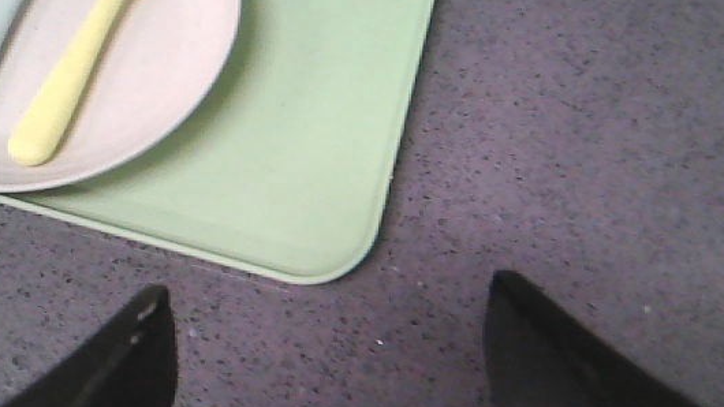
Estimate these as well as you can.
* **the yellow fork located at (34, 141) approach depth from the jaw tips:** 8 inches.
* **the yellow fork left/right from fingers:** 6 inches left.
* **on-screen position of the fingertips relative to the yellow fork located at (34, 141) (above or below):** Below.
